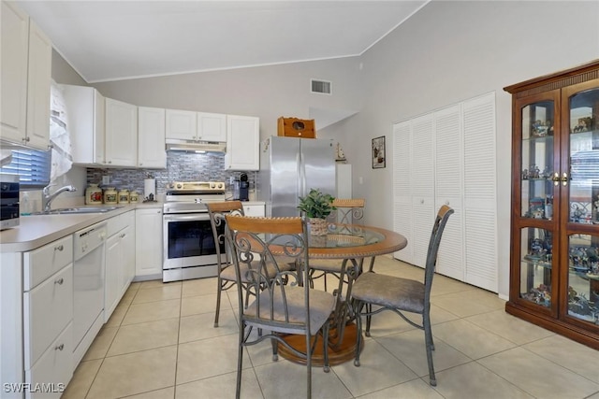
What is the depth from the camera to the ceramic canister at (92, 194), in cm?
335.7
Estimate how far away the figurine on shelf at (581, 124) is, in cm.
200.4
